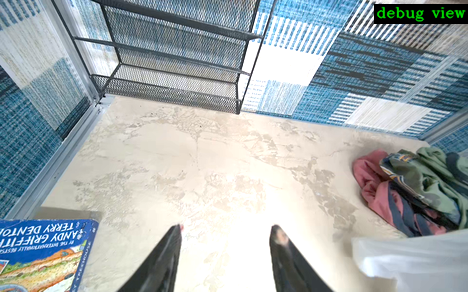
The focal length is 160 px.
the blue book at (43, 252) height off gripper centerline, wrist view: down: 150 mm
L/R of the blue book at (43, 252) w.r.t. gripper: left
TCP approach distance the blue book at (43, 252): 83 mm
